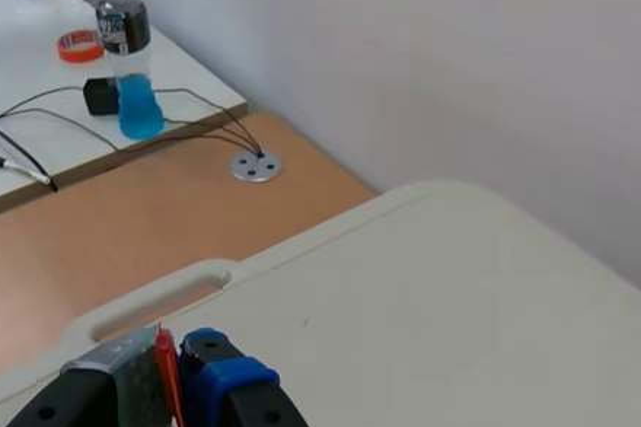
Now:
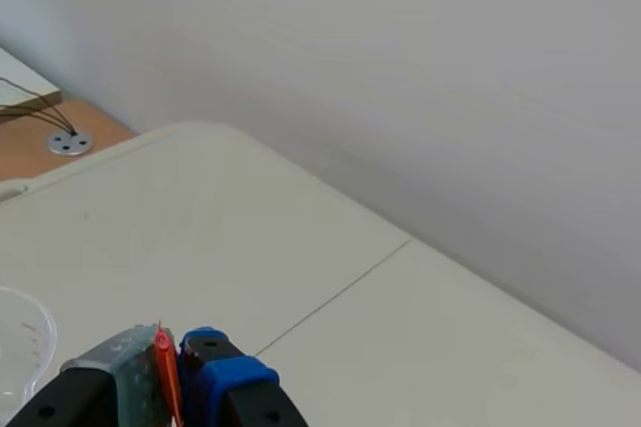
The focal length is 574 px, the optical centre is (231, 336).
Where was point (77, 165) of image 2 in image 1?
[290, 246]
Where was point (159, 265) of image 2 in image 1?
[401, 416]
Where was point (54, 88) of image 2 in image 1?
[241, 99]
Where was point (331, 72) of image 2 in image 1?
[633, 110]
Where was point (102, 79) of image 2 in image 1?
[297, 93]
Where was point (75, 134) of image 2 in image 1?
[262, 156]
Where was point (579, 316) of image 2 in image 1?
out of view
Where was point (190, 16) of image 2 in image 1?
[423, 27]
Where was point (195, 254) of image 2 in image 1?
[451, 400]
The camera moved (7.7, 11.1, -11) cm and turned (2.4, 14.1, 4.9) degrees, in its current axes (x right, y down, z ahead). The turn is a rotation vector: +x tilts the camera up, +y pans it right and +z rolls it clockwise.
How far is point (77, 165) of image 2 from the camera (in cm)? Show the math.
In image 1: (290, 246)
Lens distortion: small
Corrected for the turn = (290, 246) rotated by (-2.4, -14.1, -4.9) degrees = (141, 271)
Parallax in y = 271 - 165 = 106 px
Pixels from centre = 271 - 336 = -65 px
Depth = (focal length · move down - pixels from centre · move ahead) / parallax = (574 · 11.1 - (-65) · (-11)) / 106 = (6371.4 - 715) / 106 = 5656.4 / 106 = 53.4 cm
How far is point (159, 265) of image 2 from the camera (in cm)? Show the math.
In image 1: (401, 416)
Lens distortion: small
Corrected for the turn = (401, 416) rotated by (-2.4, -14.1, -4.9) degrees = (263, 428)
Parallax in y = 428 - 265 = 163 px
Pixels from centre = 428 - 336 = 92 px
Depth = (focal length · move down - pixels from centre · move ahead) / parallax = (574 · 11.1 - 92 · (-11)) / 163 = (6371.4 - (-1012)) / 163 = 7383.4 / 163 = 45.3 cm
